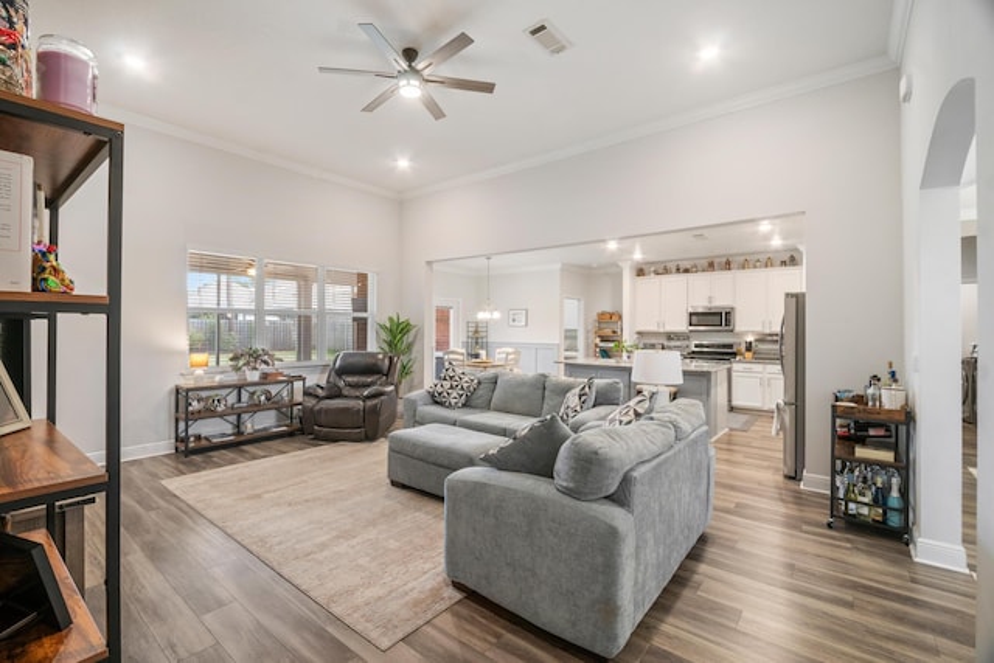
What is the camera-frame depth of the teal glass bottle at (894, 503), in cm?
296.4
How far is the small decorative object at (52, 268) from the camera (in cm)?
95.3
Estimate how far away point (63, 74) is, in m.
1.002
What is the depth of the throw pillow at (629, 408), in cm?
277.0
